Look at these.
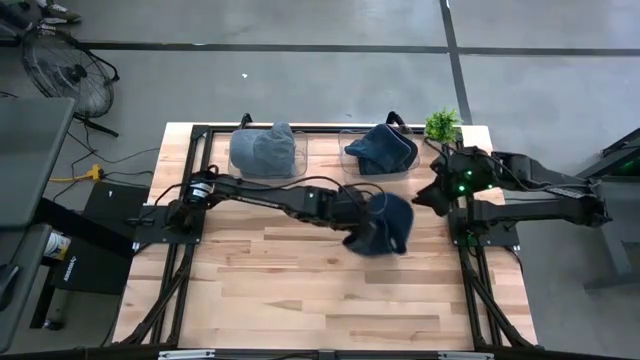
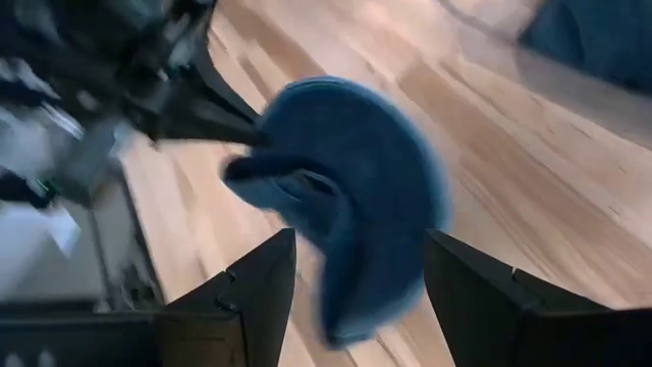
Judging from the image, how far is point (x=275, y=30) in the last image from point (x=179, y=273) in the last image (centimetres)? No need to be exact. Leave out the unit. 39
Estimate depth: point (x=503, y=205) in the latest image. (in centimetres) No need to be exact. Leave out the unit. 28
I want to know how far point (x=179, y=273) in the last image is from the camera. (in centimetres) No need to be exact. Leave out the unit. 49
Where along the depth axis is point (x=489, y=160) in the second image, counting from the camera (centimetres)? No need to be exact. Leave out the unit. 30
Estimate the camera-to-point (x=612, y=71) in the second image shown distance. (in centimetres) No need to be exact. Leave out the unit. 26
